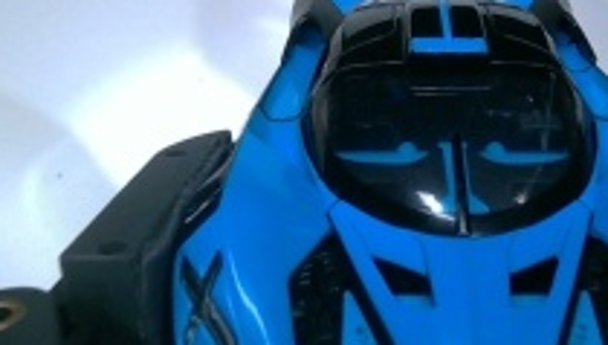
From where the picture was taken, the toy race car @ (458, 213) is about 6.9 cm away.
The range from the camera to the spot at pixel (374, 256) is 6.8 cm.
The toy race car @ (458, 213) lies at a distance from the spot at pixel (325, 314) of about 1.8 cm.
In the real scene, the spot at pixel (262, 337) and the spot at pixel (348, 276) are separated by 1.1 cm, point to point.
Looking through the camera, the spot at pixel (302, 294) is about 6.7 cm away.
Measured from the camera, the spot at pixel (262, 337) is 6.4 cm away.
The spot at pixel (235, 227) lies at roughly 7.3 cm from the camera.
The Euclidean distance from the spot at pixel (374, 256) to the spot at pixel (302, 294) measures 0.9 cm.
